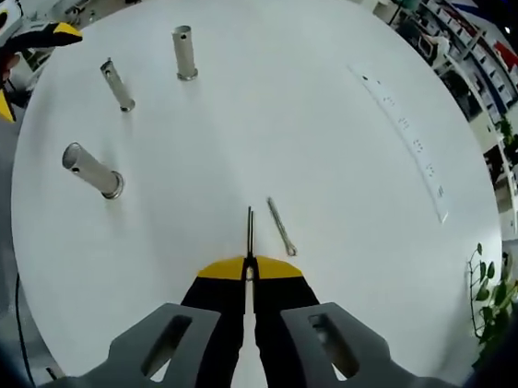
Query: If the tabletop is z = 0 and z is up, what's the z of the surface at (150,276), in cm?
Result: 0.0 cm
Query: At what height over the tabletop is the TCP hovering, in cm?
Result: 1.8 cm
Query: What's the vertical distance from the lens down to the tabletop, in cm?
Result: 15.6 cm
